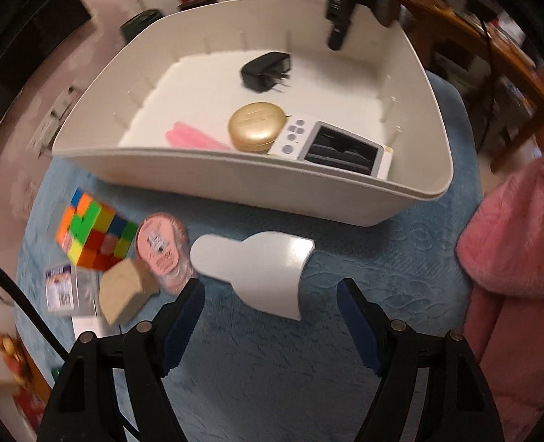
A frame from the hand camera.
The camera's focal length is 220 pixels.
### What distance separates the surface at (x=245, y=331) from the camera, in cm? Roughly is fine.
15 centimetres.

### is the surface at (x=397, y=276) more distant from the lens than the surface at (x=165, y=347)
Yes.

### In this picture, how far from the camera is the surface at (x=286, y=49), in cm? Roughly is fine.
24 centimetres.

### Can you tell if the surface at (x=257, y=350) is more than 10 centimetres away from the camera?
Yes.

